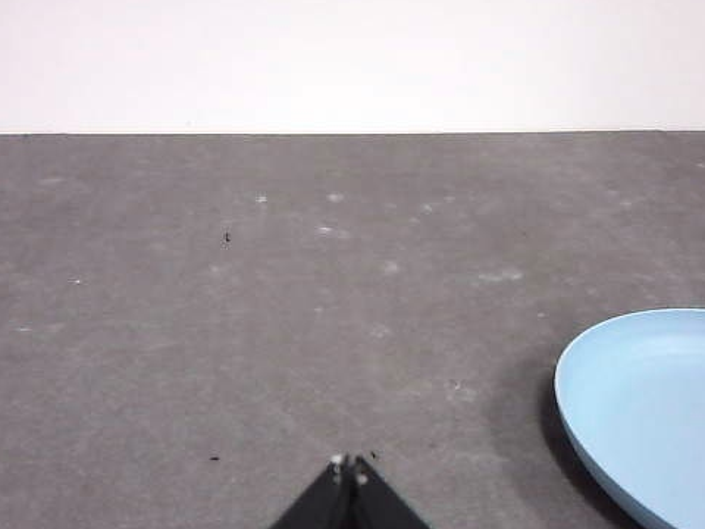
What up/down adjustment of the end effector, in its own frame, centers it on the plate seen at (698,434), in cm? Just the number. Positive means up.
-8.2
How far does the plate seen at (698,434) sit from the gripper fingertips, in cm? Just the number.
25.5
